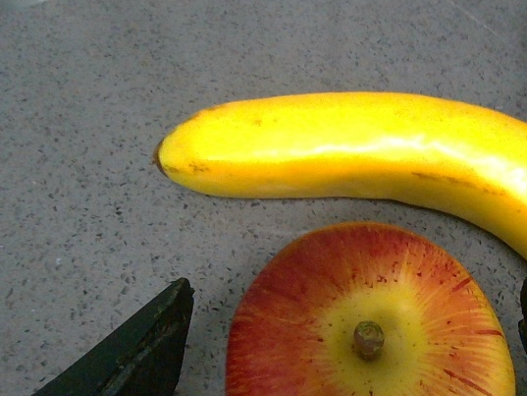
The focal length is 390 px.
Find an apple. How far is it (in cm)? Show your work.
Position in the image: (369, 339)
Edges: (231, 327), (500, 327)
Size in the image = 500 - 231 = 269 px
Actual size: about 5.9 cm
Distance = focal length * actual size / size in the image = 390 * 5.9 / 269 = 8.6 cm
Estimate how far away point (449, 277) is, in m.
0.088
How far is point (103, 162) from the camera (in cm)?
18.4
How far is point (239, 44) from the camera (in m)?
0.225
